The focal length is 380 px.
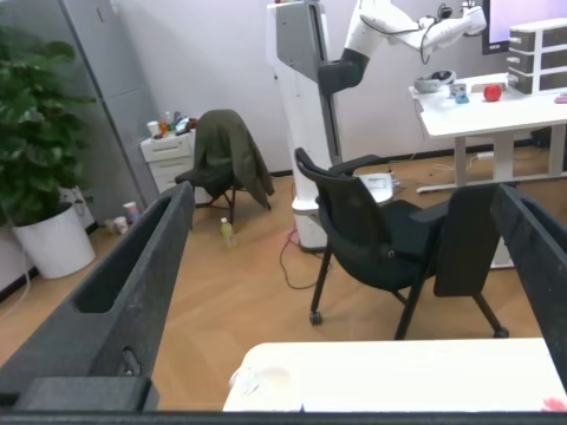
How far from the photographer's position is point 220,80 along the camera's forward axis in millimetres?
3259

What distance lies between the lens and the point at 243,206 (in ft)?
10.102

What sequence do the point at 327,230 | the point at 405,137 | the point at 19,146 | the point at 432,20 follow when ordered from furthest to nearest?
the point at 405,137 → the point at 19,146 → the point at 432,20 → the point at 327,230

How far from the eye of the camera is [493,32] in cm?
238.5

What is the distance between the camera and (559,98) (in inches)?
57.66

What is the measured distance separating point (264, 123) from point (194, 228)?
113.5 centimetres

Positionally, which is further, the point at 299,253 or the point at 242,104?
the point at 242,104

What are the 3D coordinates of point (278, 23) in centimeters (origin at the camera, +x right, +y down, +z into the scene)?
(-2.2, -87.1, 175.1)

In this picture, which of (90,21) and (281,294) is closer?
(281,294)

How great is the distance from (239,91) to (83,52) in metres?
1.149

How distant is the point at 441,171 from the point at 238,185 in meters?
1.573

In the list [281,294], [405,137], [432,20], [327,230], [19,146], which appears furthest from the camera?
[405,137]

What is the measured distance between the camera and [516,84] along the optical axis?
176.8 cm

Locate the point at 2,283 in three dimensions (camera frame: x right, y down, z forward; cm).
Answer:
(-178.3, 45.6, 256.5)

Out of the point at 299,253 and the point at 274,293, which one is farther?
the point at 299,253

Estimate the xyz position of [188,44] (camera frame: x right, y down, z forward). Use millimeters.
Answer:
(-768, -1372, 3161)

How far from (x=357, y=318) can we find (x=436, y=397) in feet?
3.978

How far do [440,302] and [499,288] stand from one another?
0.271 metres

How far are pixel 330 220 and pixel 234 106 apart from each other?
227.3 centimetres

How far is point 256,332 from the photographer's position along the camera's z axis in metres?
1.724

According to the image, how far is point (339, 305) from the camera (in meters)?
1.758

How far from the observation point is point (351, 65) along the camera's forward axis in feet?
5.916

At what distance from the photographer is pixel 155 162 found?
3.147 m
